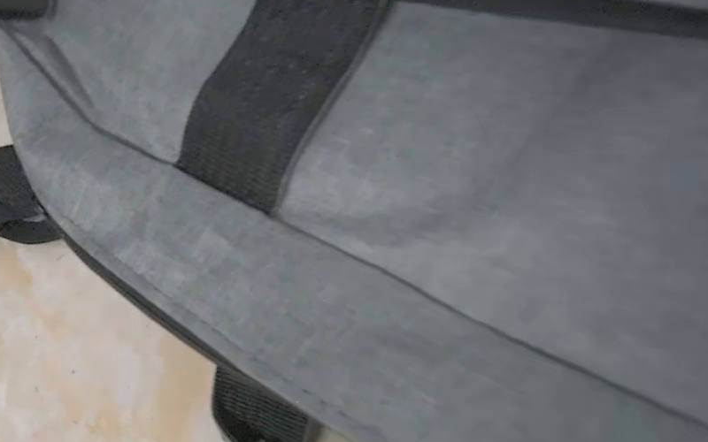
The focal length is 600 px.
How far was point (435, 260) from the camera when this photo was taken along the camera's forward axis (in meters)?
0.13

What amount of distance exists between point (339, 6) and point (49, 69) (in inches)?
3.77

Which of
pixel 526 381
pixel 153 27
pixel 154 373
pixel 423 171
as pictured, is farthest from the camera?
pixel 154 373

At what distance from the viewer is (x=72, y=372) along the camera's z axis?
0.724ft

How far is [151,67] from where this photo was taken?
0.17m

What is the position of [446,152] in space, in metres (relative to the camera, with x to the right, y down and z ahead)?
(0.017, -0.013, 0.135)

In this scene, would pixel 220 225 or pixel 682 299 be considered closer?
pixel 682 299

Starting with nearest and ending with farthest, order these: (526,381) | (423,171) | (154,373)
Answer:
(526,381) < (423,171) < (154,373)

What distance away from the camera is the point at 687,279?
11.4 cm

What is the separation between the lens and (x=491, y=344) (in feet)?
0.39

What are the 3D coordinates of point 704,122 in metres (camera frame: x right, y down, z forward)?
(0.056, -0.015, 0.124)

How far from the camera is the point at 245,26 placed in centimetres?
16.4

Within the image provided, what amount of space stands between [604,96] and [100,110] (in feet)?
0.41

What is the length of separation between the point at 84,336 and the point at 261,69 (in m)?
0.14

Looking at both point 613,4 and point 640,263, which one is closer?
point 640,263

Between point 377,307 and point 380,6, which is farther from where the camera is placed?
point 380,6

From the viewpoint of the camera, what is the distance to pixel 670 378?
109 mm

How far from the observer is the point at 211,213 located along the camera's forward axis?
5.72 inches

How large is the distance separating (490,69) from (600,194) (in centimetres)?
3.4

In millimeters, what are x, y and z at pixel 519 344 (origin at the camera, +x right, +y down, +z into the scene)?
(27, 21, 117)

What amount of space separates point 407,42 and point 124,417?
15.7 cm

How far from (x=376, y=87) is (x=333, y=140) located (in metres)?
0.01

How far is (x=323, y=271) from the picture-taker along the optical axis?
0.13 m
